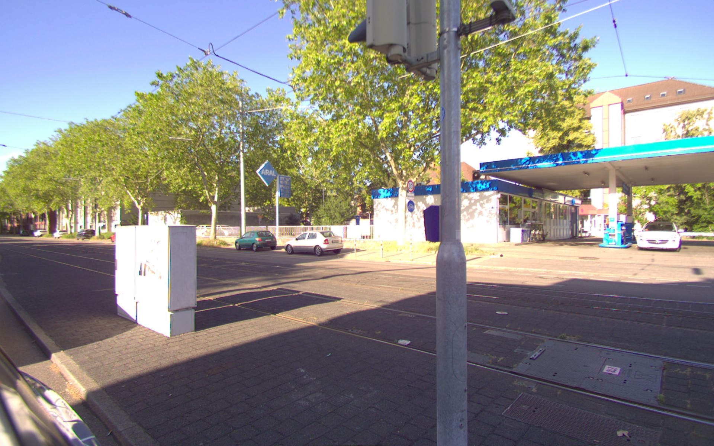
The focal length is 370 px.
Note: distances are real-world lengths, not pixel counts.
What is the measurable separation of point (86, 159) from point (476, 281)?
1668 inches

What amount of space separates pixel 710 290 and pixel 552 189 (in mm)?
27948

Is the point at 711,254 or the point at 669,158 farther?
the point at 669,158

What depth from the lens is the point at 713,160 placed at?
63.1 feet

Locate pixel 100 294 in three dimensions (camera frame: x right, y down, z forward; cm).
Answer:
(-539, 152, 797)

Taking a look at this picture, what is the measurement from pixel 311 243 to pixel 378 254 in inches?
157

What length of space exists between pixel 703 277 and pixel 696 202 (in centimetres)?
4098

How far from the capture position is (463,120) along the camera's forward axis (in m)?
1.91

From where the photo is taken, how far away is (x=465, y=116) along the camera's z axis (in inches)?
75.6

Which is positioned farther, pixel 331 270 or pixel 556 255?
pixel 556 255

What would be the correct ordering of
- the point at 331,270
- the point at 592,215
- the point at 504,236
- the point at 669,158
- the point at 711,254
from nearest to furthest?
the point at 331,270
the point at 711,254
the point at 669,158
the point at 504,236
the point at 592,215

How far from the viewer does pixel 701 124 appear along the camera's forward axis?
154 ft

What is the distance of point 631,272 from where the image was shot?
1211 centimetres

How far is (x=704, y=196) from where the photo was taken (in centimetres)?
3626

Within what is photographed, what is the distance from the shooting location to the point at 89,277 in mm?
10851

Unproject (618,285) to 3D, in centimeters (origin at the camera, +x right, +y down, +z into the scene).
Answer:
(641, 148, 891)

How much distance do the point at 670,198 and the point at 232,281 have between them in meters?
44.3

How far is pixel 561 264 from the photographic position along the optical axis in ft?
47.7

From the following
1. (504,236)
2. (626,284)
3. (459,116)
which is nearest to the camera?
(459,116)

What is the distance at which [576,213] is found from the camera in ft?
134

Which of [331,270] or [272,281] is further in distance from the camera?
[331,270]

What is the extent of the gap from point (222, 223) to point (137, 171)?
43.1ft

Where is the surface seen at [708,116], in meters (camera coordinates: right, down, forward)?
(40.09, -11.43, 41.61)
